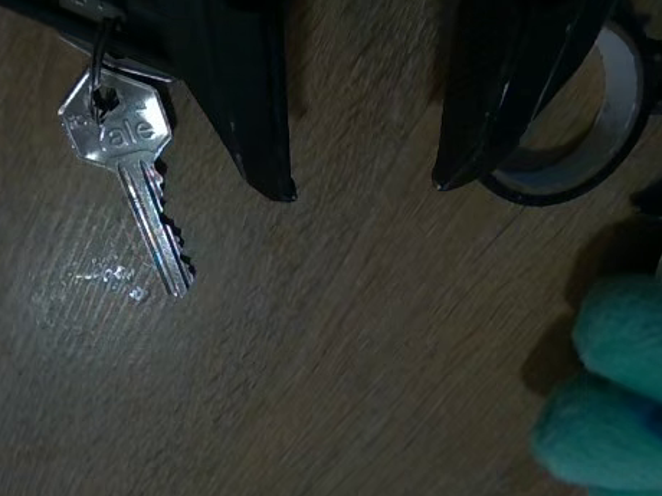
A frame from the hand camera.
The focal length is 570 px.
Prompt: What's the distance to the spot at pixel 163,301 from the camera position?
Response: 15.5 centimetres

Prompt: please estimate depth for the spot at pixel 410,233
Response: 16.0 centimetres

Prompt: Given the spot at pixel 26,480 and the spot at pixel 51,122, return the one farther from the camera.
Response: the spot at pixel 26,480

Prompt: The spot at pixel 625,252: more than 10 centimetres from the lens or not? Reply YES or NO.
Response: YES

